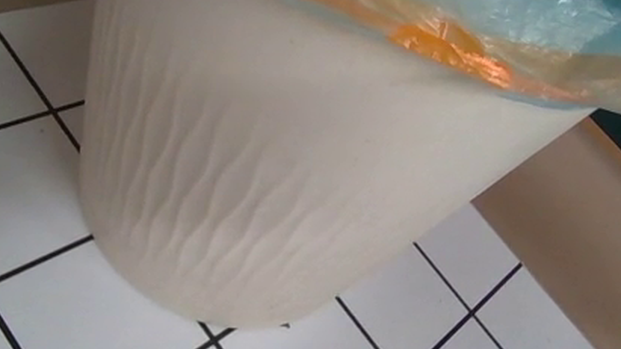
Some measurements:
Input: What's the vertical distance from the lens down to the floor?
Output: roughly 359 millimeters
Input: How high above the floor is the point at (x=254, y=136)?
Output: roughly 198 millimeters
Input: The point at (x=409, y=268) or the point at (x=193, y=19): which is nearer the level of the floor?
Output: the point at (x=409, y=268)
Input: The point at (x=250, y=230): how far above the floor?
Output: roughly 132 millimeters
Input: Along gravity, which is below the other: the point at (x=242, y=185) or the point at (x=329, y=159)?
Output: the point at (x=242, y=185)
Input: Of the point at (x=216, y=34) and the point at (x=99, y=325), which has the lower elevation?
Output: the point at (x=99, y=325)
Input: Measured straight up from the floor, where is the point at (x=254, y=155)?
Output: roughly 187 millimeters
